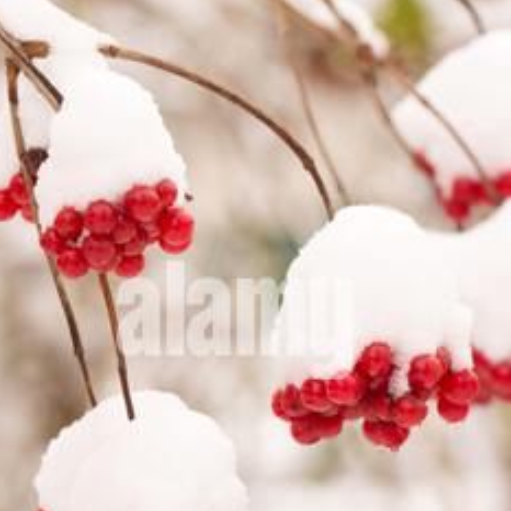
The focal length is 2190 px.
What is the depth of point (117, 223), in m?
0.675
